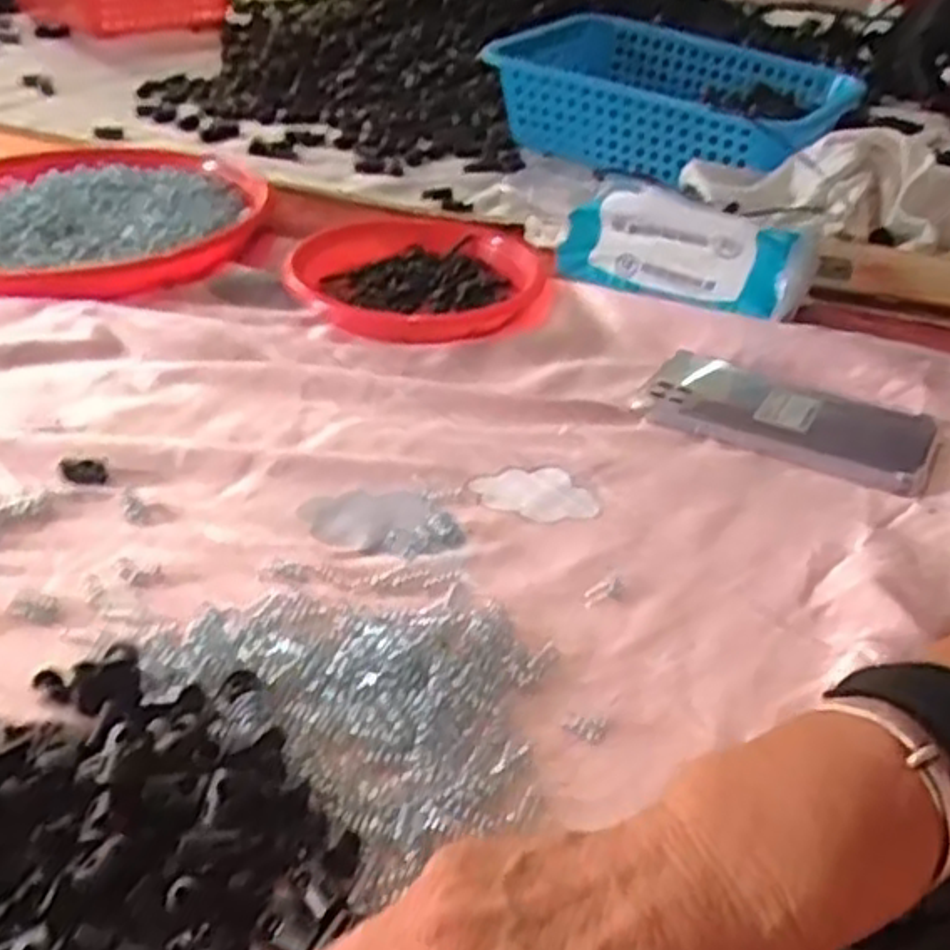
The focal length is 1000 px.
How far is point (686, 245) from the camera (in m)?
0.637
